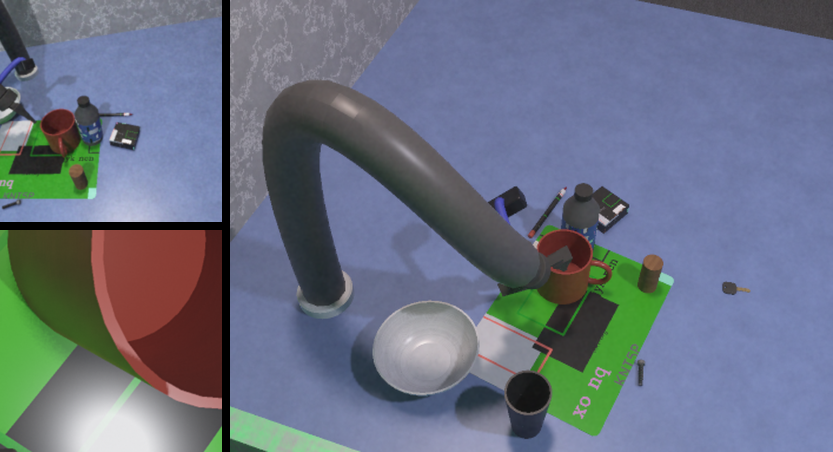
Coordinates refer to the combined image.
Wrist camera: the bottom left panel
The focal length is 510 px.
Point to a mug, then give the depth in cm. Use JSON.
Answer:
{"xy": [192, 243], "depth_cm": 22.7}

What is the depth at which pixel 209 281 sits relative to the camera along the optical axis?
0.223 meters

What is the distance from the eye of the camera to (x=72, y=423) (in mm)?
224

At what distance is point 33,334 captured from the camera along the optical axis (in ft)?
0.688

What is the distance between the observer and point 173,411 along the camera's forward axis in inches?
9.64
